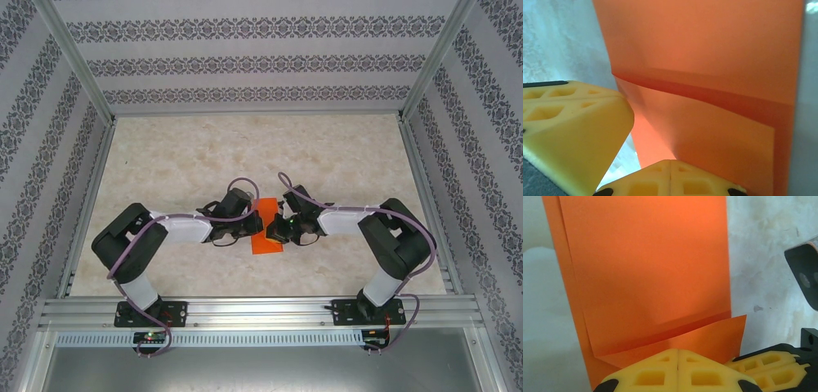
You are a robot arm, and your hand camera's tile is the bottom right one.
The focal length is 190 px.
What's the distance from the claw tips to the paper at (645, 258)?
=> The gap from the gripper tips to the paper at (645, 258) is around 5.2 cm.
